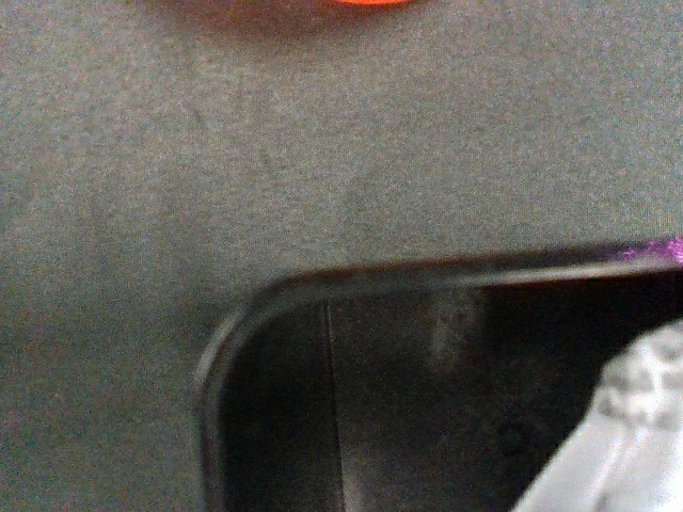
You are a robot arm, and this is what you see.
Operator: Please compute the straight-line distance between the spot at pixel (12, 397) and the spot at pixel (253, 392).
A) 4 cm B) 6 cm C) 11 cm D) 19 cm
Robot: B)
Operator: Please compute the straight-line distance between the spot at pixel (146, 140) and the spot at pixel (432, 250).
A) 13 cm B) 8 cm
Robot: B)
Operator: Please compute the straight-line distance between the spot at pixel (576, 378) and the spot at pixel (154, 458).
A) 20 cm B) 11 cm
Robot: B)
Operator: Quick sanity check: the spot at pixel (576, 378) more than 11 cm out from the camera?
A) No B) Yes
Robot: B)
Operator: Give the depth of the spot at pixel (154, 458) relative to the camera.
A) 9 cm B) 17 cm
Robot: B)
